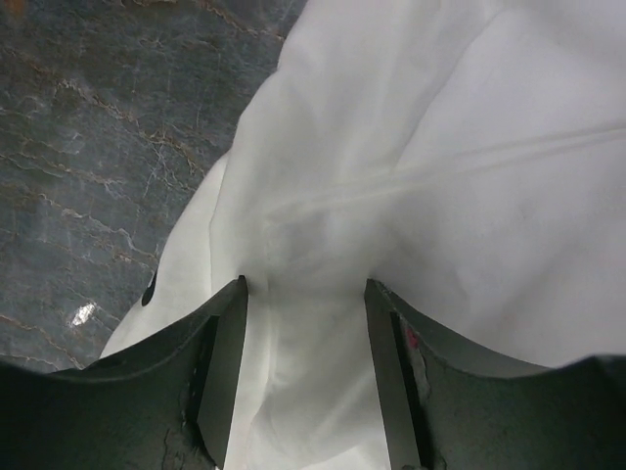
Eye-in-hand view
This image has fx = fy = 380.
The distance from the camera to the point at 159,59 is 17.3cm.
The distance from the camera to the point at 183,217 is 16.2cm.
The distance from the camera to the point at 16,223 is 21.1cm.
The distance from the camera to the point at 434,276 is 13.7cm.
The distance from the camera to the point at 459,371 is 5.8cm.
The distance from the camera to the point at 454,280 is 13.6cm.
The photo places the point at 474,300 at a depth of 13.5cm.
